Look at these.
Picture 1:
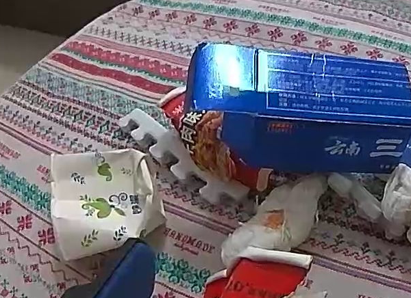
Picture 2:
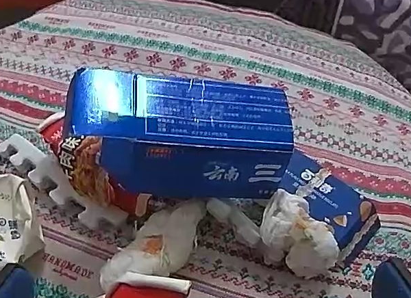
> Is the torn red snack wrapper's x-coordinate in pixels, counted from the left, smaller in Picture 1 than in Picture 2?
No.
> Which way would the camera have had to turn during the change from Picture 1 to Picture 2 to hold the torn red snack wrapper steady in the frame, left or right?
Left.
